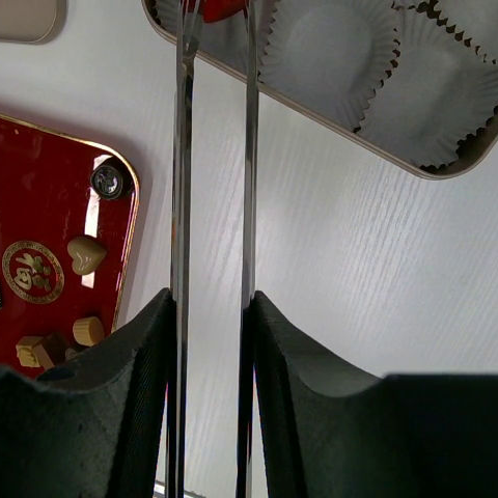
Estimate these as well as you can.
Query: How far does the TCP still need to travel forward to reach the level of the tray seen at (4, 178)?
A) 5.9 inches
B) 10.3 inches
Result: A)
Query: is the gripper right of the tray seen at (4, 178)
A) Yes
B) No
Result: A)
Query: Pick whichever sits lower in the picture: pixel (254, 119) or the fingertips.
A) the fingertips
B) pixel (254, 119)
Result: A)
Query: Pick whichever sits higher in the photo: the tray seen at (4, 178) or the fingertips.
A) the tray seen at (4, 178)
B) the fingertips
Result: A)
